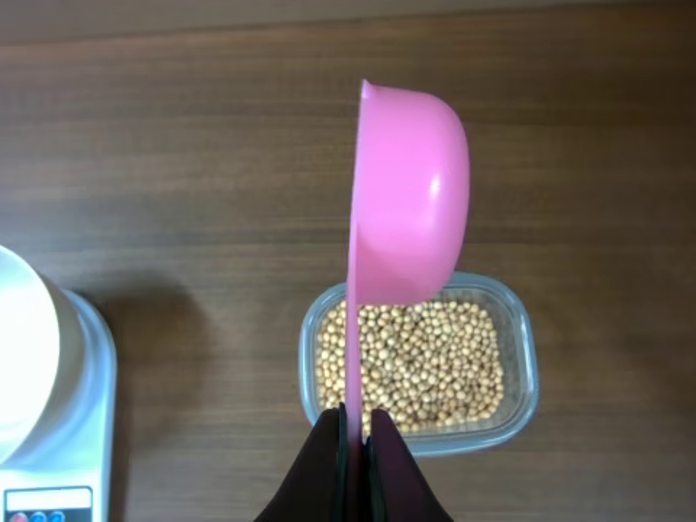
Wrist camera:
The scale seen at <93, 422> has a depth from the camera of 0.36 m.
The z-distance from the camera to the spot at pixel <537, 200> is 0.42 m.
Comparing the beans seen at <419, 355> with the empty scoop seen at <405, 174>, the nearer to the camera is the empty scoop.
From where the picture was taken, the spot at pixel <221, 413> is about 0.38 m away.
Relative to the camera, the spot at pixel <586, 425> sits at a depth of 0.37 m.
The estimated depth of the spot at pixel <22, 313> from the camera is 0.36 m.
The z-distance from the camera to the spot at pixel <683, 247> is 0.41 m.
Along the camera's viewing axis, the spot at pixel <289, 332> is 0.40 m out.
